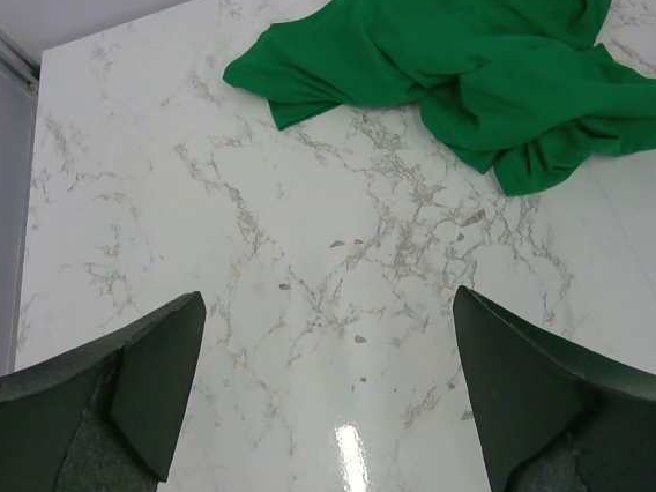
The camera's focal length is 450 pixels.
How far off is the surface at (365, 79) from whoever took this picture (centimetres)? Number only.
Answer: 43.7
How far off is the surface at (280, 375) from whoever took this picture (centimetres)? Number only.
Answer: 39.2
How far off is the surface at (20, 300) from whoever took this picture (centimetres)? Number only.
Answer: 48.2
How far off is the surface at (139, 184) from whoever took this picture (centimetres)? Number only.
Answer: 50.1
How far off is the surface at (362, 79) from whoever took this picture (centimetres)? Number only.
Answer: 43.9
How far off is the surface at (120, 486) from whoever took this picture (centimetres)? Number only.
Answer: 9.1
